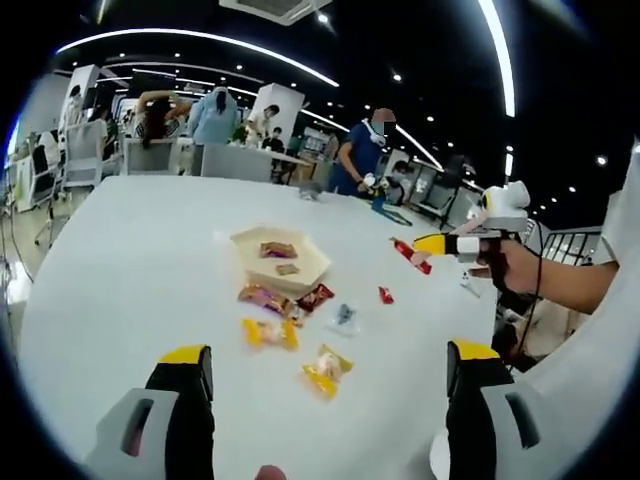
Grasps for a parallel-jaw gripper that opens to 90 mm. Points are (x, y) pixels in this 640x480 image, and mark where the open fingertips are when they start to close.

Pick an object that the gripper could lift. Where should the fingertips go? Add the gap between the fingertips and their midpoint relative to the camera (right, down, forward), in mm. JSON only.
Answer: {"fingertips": [[333, 308], [356, 321]], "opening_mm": 47, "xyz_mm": [35, 120, 364]}

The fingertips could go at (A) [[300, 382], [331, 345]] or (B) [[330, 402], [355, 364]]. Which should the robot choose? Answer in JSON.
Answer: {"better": "A", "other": "slips"}

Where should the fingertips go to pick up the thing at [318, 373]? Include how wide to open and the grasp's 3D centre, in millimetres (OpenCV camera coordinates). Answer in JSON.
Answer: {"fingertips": [[312, 395], [341, 353]], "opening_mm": 86, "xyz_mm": [4, 163, 242]}

